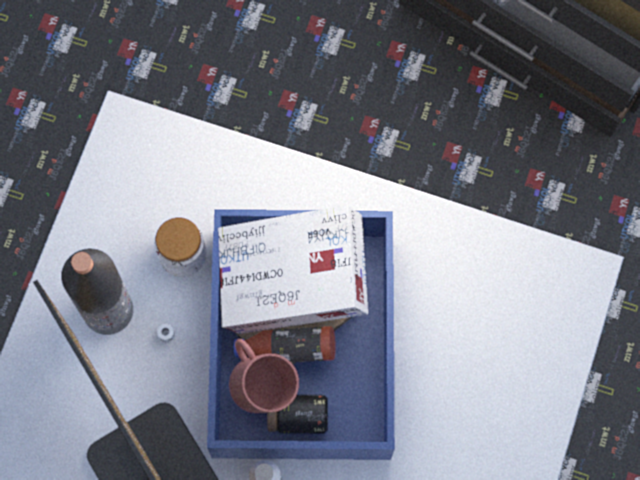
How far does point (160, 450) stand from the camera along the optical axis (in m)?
2.533

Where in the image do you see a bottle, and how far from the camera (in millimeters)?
[97, 291], 2364 millimeters

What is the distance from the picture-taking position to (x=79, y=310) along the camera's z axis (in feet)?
8.091

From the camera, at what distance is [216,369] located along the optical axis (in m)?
2.463

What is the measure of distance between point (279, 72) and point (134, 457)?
1634mm

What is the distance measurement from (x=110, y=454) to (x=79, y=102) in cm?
136.5

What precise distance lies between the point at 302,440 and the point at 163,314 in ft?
1.061

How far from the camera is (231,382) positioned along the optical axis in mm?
2468

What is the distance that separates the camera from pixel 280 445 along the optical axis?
7.960ft

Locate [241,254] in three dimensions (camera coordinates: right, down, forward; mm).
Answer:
(-129, 24, 2498)

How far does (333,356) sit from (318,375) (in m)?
0.074

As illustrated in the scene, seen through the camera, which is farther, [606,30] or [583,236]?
[583,236]

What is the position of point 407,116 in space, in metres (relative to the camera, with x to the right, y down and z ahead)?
(0.212, -0.299, 3.678)

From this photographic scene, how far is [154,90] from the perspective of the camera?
12.122 ft

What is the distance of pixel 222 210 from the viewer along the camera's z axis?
2.537 m

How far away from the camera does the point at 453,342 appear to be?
8.522ft

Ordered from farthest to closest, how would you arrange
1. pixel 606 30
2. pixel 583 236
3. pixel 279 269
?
pixel 583 236 > pixel 606 30 > pixel 279 269
